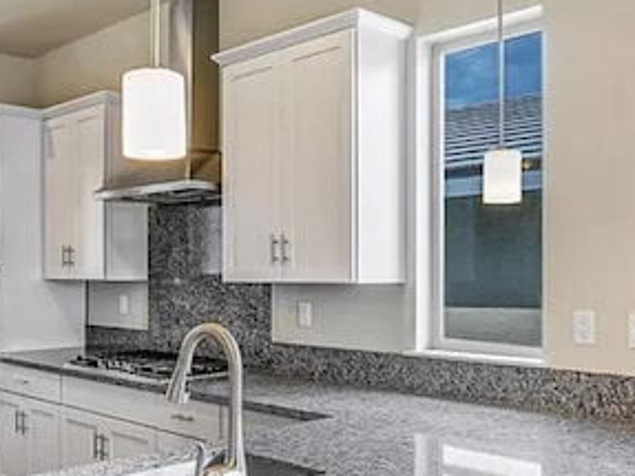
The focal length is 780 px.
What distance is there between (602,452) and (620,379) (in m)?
0.54

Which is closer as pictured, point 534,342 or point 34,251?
point 534,342

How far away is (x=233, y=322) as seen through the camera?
3.96 meters

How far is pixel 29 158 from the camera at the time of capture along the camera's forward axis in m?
4.87

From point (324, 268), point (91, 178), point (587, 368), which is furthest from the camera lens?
point (91, 178)

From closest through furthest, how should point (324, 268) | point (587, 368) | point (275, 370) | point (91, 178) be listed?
point (587, 368) < point (324, 268) < point (275, 370) < point (91, 178)

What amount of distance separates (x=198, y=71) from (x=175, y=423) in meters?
1.79

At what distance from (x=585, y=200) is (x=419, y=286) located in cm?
77

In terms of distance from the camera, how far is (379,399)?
115 inches

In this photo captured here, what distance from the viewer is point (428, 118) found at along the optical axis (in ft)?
10.7

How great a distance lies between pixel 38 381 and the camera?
4.21 metres

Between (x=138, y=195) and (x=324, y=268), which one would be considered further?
(x=138, y=195)

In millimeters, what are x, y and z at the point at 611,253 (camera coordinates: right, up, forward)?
(970, -54, 2596)

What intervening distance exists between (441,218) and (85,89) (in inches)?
113

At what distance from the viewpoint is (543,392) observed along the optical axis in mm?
2708

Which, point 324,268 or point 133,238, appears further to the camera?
point 133,238

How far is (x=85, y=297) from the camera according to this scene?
5099 millimetres

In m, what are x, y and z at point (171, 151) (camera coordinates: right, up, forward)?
(-0.33, 0.19, 1.77)

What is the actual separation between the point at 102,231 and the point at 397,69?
6.88 ft

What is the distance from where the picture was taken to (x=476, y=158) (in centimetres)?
315

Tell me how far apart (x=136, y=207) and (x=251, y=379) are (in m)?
1.58

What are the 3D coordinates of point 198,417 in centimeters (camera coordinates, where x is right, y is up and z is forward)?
(-49, -74, 318)

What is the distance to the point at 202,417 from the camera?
3164 millimetres
